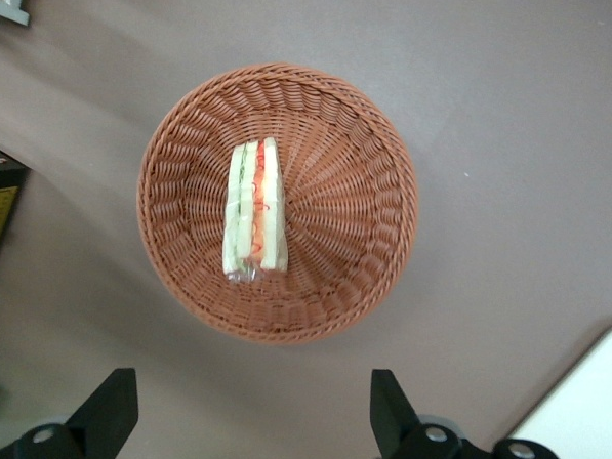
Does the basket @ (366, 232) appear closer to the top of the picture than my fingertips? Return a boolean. true
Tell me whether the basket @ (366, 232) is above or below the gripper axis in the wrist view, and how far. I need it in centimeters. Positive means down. -2.1
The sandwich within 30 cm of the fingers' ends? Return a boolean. true
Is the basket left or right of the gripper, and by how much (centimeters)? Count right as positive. 10.4
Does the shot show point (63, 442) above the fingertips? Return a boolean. false
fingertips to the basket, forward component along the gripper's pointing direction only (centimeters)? 29.3
